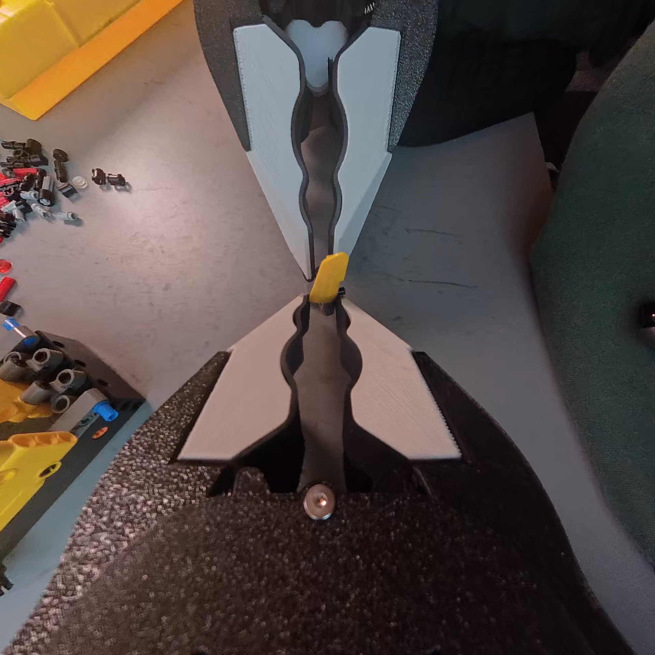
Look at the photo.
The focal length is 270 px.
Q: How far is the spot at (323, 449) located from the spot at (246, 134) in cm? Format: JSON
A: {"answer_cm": 15.4}
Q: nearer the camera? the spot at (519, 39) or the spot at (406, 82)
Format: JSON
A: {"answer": "spot at (406, 82)"}
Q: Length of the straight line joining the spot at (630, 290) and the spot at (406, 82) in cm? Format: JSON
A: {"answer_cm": 14.3}
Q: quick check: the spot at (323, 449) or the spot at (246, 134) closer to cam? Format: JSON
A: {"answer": "spot at (246, 134)"}
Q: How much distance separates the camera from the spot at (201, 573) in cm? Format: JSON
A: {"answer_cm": 4.3}
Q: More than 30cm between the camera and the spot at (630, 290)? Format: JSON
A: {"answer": false}
